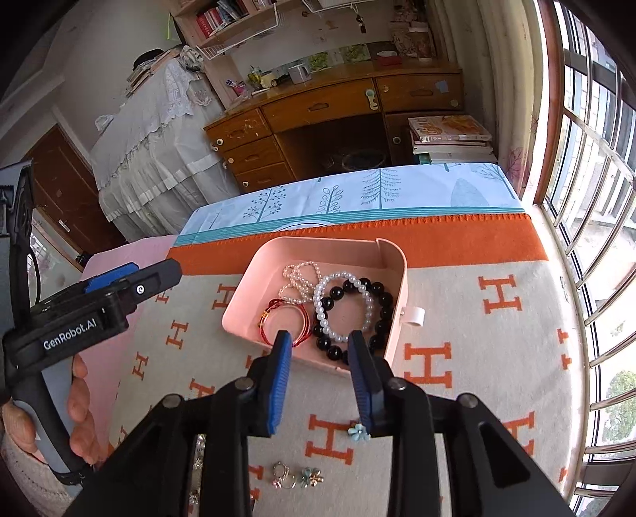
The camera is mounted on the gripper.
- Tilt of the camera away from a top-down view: 43°
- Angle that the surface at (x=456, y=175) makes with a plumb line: 90°
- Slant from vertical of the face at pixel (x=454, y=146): 7°
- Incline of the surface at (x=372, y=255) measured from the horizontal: 87°
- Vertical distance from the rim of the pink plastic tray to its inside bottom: 1.7in
